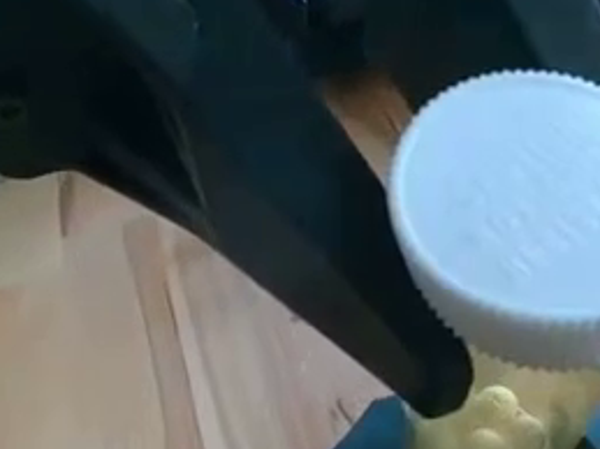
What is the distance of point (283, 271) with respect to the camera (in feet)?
0.280

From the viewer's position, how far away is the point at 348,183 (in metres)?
0.082

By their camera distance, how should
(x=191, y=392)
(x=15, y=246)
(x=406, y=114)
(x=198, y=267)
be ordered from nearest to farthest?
(x=191, y=392)
(x=198, y=267)
(x=15, y=246)
(x=406, y=114)

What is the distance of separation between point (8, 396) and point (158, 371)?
0.189 ft

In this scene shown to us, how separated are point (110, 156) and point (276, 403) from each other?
182 mm

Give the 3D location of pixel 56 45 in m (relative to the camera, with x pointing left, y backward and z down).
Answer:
(0.031, -0.106, -0.023)

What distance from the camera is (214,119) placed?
0.081 metres

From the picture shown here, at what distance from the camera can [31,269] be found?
0.357 m

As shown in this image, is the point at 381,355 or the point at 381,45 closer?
the point at 381,355

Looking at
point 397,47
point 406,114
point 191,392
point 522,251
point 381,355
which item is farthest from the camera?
point 406,114

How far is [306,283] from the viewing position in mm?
84

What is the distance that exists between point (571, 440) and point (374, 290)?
0.108ft

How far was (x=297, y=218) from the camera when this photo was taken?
3.19 inches

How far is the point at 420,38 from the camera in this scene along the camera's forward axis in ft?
0.322

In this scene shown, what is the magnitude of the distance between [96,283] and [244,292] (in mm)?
68

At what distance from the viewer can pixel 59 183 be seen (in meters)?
0.405

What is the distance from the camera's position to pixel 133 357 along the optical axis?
1.000 ft

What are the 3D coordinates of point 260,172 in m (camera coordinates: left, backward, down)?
(0.004, -0.081, -0.005)

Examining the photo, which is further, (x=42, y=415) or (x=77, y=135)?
(x=42, y=415)

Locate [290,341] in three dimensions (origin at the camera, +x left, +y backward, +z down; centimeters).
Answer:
(0.3, -29.6, 4.6)

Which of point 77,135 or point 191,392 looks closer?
point 77,135

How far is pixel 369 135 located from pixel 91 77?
0.294 metres

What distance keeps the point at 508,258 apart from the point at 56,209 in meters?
0.361
